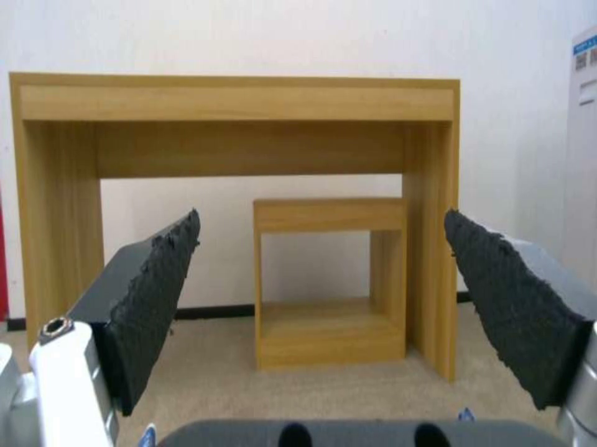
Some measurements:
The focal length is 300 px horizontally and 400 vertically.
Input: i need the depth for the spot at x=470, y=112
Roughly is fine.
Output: 1.7 metres
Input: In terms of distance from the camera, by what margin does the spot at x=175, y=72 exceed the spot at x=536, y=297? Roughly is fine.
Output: 1.4 metres
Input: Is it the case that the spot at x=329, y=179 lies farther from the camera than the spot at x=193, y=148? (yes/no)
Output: yes
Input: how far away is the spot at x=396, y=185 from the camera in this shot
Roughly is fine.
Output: 1.7 metres
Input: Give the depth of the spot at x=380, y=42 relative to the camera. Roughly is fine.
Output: 1.6 metres
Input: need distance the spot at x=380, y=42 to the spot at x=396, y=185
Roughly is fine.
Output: 0.6 metres
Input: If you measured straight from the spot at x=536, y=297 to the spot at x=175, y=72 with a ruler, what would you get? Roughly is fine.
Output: 1.7 metres
